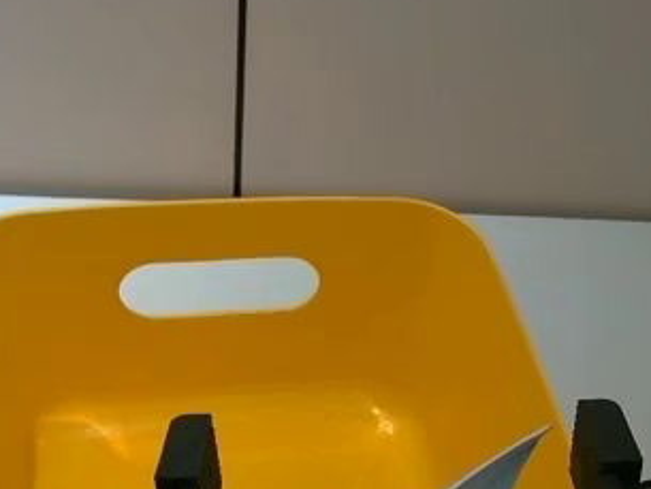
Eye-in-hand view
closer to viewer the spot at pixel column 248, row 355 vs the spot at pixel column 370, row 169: the spot at pixel column 248, row 355
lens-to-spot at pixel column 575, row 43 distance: 44.0 cm
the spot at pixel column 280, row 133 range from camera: 47.4 cm
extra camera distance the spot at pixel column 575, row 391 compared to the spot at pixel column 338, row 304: 6.5 cm
